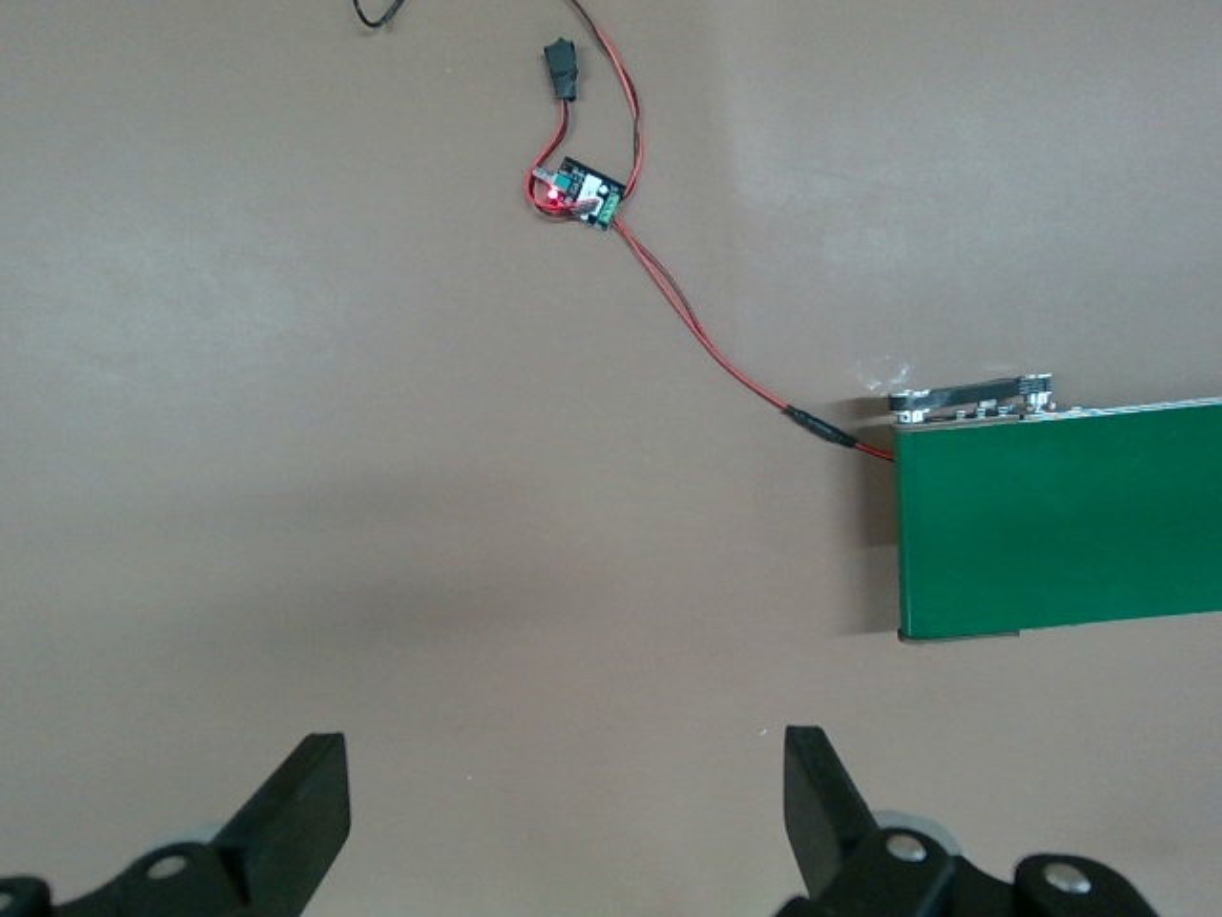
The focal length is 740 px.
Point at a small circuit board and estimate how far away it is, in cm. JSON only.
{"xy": [596, 195], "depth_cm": 52.7}
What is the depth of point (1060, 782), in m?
0.613
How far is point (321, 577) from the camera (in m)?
0.593
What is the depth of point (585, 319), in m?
0.554
